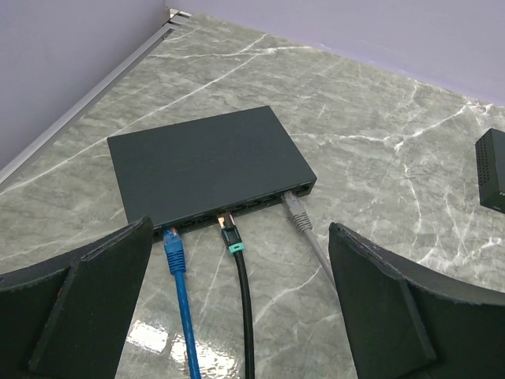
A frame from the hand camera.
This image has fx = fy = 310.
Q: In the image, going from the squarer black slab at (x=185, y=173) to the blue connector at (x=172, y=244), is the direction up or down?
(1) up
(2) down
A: 2
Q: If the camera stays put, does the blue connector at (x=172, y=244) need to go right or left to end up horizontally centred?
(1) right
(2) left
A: 1
